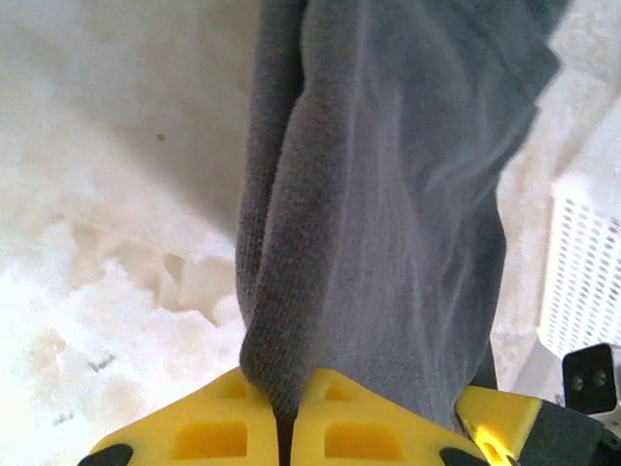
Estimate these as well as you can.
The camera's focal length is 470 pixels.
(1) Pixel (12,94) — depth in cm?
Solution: Roughly 11.5 centimetres
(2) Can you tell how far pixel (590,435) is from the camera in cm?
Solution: Roughly 23.9 centimetres
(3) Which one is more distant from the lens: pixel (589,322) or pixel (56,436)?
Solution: Pixel (589,322)
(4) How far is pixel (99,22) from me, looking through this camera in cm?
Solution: Roughly 12.4 centimetres
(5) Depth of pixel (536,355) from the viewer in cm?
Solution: Roughly 68.6 centimetres
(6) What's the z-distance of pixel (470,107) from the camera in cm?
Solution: Roughly 25.9 centimetres
